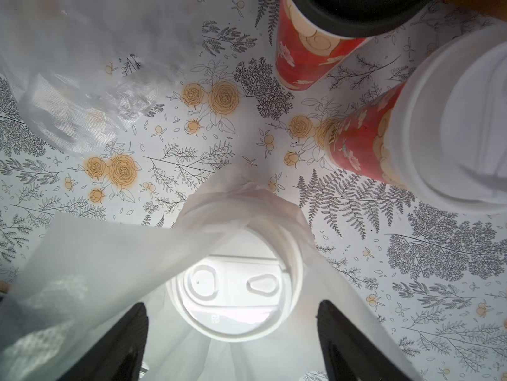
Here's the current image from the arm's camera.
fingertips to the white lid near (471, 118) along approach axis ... 4.4 cm
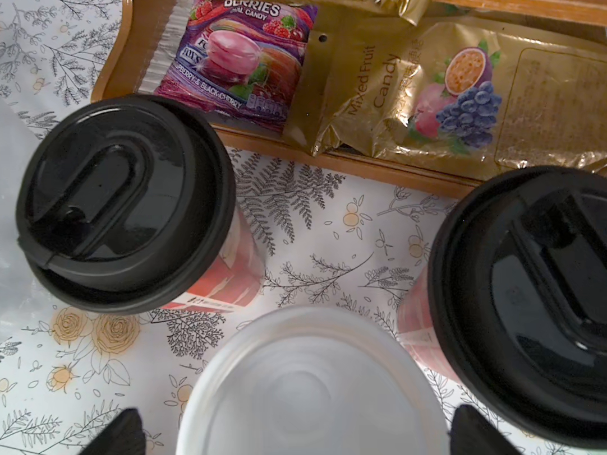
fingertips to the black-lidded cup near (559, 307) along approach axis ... 3.0 cm
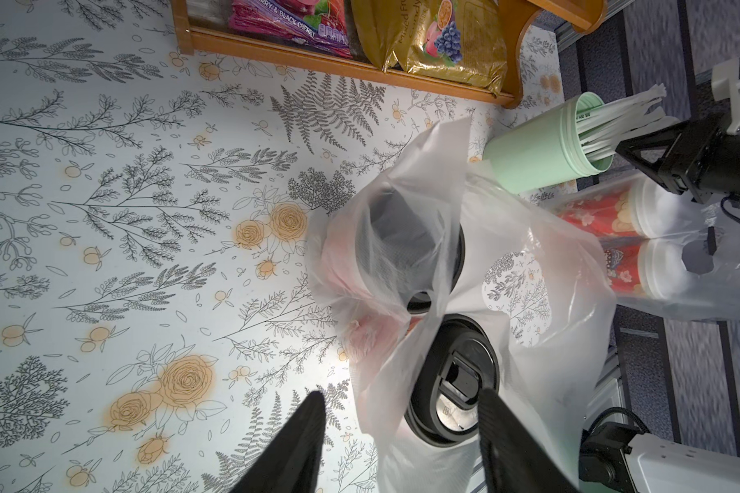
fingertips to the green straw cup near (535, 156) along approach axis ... 35.2 cm
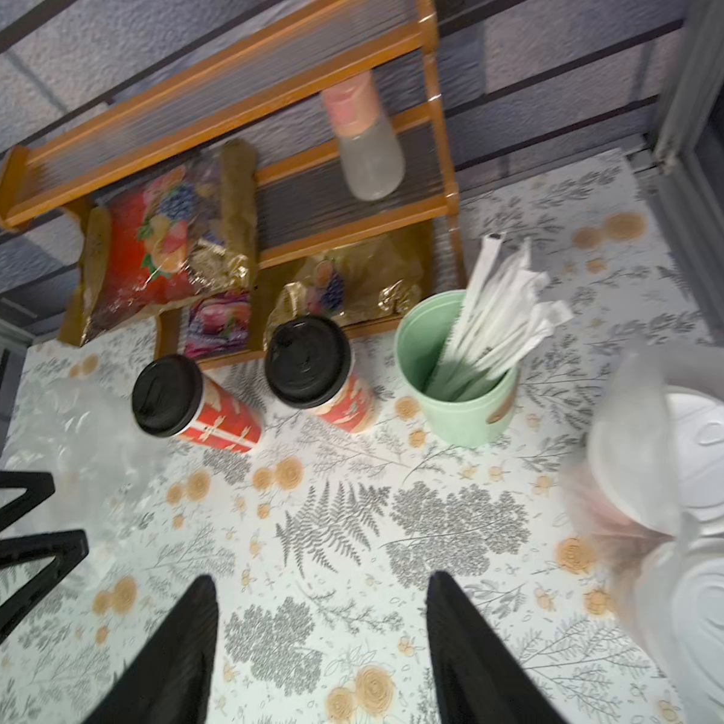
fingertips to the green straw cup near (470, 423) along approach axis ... 25.8 cm
